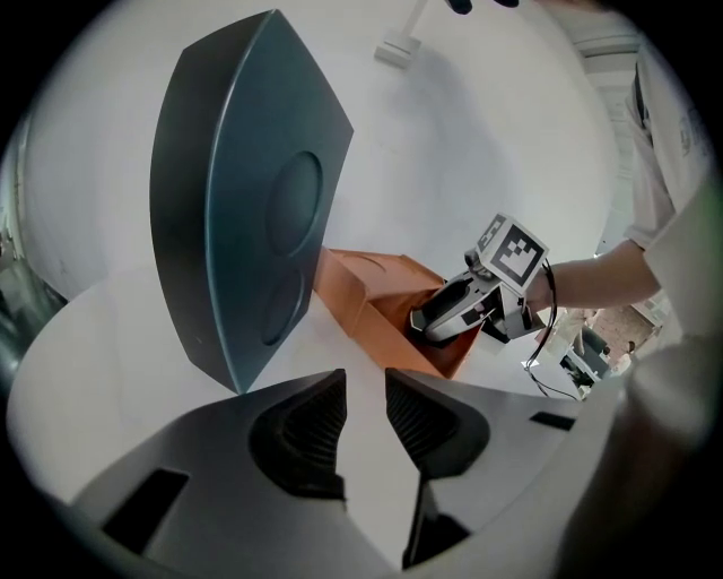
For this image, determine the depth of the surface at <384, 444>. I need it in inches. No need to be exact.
Around 5 inches

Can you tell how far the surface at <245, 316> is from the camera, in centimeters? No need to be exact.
Around 10 centimeters

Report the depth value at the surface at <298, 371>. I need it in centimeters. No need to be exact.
Around 16 centimeters

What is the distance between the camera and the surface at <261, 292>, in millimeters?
Around 110 millimeters

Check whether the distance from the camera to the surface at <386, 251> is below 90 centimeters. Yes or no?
Yes

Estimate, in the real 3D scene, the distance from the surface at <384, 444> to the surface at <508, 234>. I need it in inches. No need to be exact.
Around 10 inches

